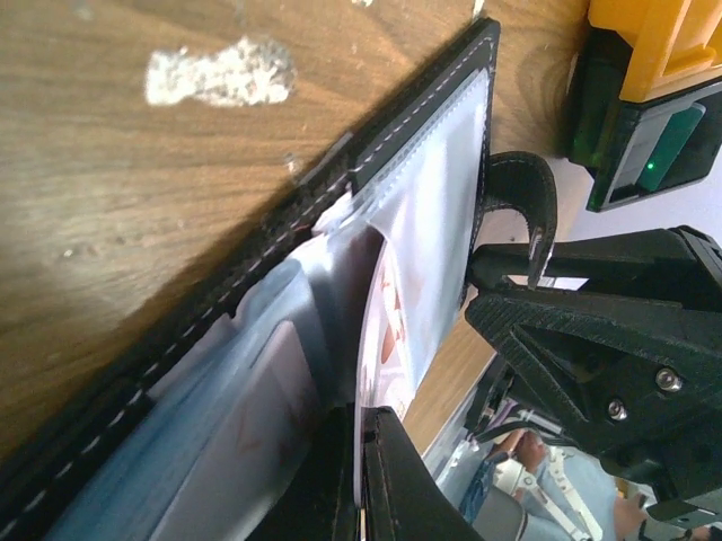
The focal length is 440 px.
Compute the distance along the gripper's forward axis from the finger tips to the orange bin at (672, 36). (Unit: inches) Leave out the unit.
3.7
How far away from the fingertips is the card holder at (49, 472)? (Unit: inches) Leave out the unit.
2.4
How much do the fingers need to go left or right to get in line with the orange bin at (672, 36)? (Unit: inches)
right by 4.0
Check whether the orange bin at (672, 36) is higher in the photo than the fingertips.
yes
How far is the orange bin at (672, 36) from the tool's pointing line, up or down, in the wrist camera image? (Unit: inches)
up by 3.2
